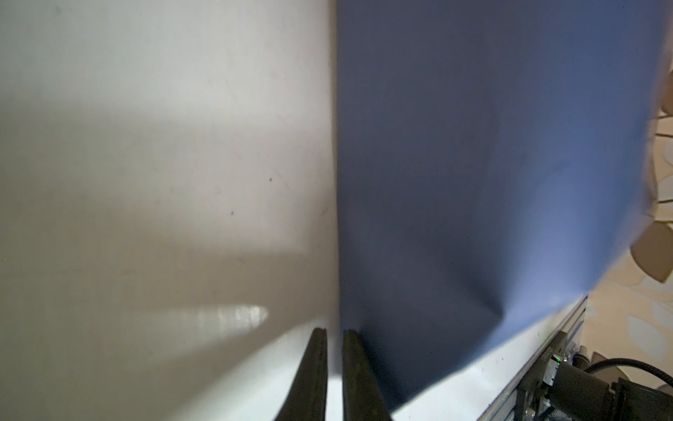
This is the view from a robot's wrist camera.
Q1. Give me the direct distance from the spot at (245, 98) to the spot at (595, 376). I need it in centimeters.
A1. 56 cm

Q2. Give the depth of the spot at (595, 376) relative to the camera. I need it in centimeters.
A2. 34 cm

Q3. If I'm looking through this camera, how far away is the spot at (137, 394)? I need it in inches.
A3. 3 in

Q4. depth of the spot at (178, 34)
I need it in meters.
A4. 0.06 m

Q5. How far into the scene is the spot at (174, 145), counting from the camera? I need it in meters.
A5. 0.07 m

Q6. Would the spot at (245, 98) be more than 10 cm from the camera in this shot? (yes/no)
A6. no

